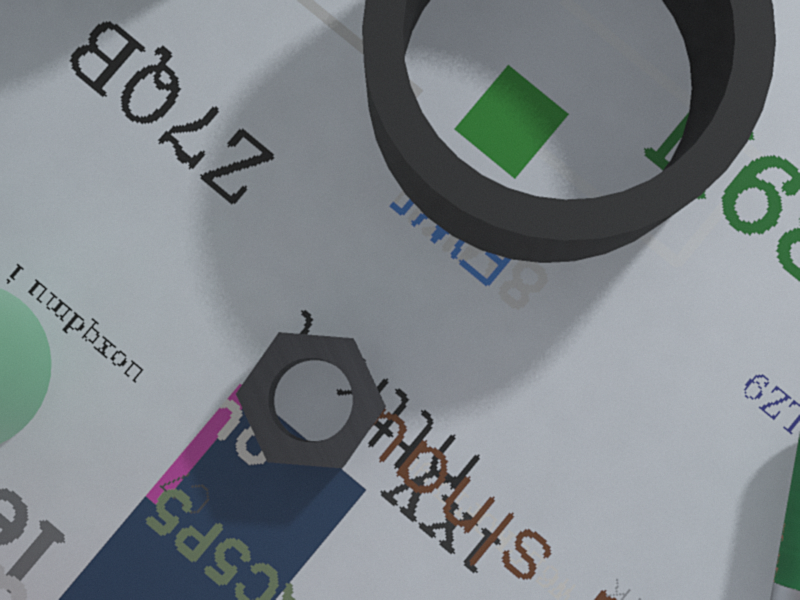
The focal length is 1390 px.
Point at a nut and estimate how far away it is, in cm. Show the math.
Location: (267, 382)
Edges: (236, 394), (385, 406)
Span in the image = √((385 − 236)² + (406 − 394)²) = 149 px
Physical span ≈ 3.7 cm
Depth = focal length × physical span ÷ span in the image = 1390 × 3.7 ÷ 149 = 34.5 cm
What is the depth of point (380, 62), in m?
0.32
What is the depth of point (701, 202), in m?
0.36
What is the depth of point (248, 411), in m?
0.34
